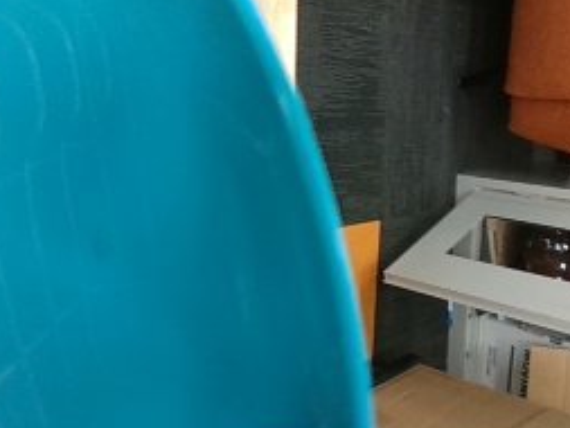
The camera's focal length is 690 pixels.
The segment joining the surface at (363, 147) and the surface at (481, 183) has a length of 0.45 m.
The segment joining the surface at (494, 278) and the surface at (388, 354) has a length of 0.39 m.
The segment joining the surface at (411, 206) and the surface at (433, 73) has a length of 0.33 m.
The image puts the surface at (433, 73) at a depth of 1.69 m.
In camera coordinates, the surface at (363, 147) has a depth of 1.54 m.
The surface at (388, 140) appears at a camera distance of 1.60 m.
Out of the surface at (494, 278) and the surface at (481, 183), closest to the camera is the surface at (494, 278).
The distance between the lens and the surface at (388, 354) is 1.74 m.
